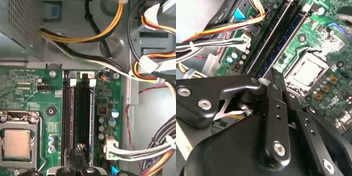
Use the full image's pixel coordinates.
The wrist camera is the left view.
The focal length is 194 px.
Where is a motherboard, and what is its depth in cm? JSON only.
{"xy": [28, 93], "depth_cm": 22.6}
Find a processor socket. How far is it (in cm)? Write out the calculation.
Location: (16, 144)
Edge pixels: (16, 158), (17, 129)
Size in the image = √((17 − 16)² + (158 − 129)²) = 29 px
True size ≈ 3.3 cm
Depth = focal length × true size / size in the image = 194 × 3.3 / 29 = 22.1 cm
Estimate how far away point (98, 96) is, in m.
0.222
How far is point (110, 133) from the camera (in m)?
0.217
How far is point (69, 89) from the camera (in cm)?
20.7
